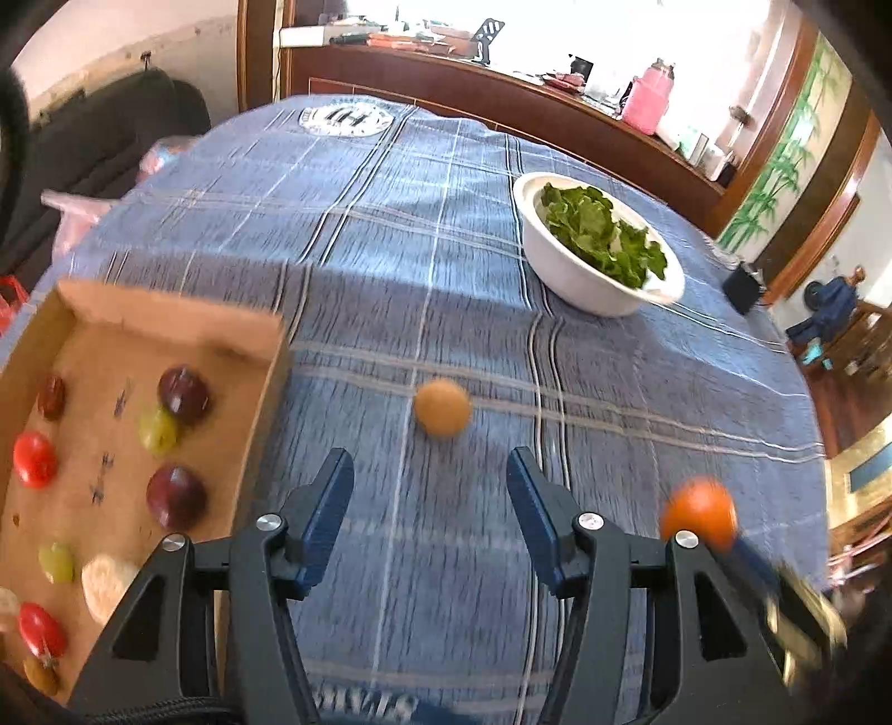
Camera-to-tan fruit at (441, 401) range?
(1) 10 centimeters
(2) 16 centimeters
(3) 4 centimeters
(4) 6 centimeters
-> 2
narrower than 1 centimeter, the tan fruit at (441, 401)?
(1) No
(2) Yes
-> 1
Estimate the distance from the camera to the orange at (701, 507).
(1) 9 centimeters
(2) 14 centimeters
-> 1
